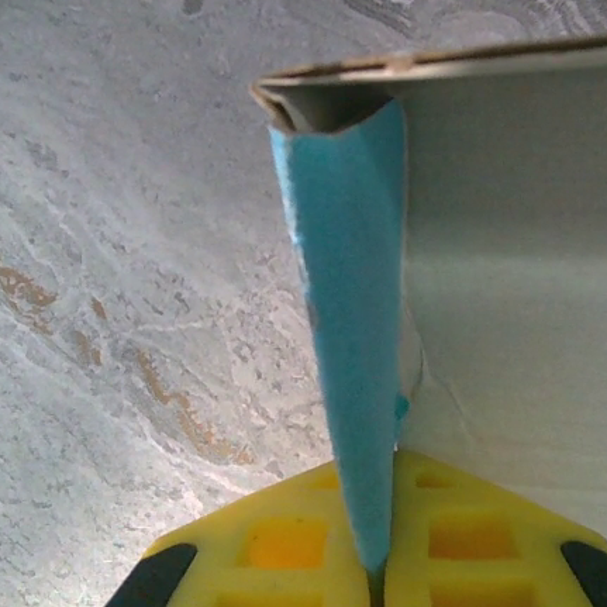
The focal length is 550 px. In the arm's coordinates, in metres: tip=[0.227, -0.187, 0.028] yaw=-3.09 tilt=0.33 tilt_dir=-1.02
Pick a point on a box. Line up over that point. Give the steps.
Box: at (552, 235)
Spot straight below the gripper: (388, 444)
Offset right in the image ≈ 0.028 m
Offset up in the image ≈ 0.042 m
Image right, in the arm's axes = (cos(yaw), sin(yaw)) = (cos(-3.09), sin(-3.09)) = (-0.999, -0.052)
Image up, in the arm's axes = (-sin(yaw), cos(yaw)) = (0.052, -0.999)
Move = offset right · image right + offset up · image up = 0.028 · (-0.999, -0.052) + 0.042 · (0.052, -0.999) = (-0.026, -0.043) m
Target = tip + move = (0.227, -0.187) + (-0.026, -0.043) = (0.201, -0.230) m
Length of the move = √((-0.026)² + (-0.043)²) = 0.050 m
Already lined up (within 0.02 m)? 0.050 ≥ 0.02, so no
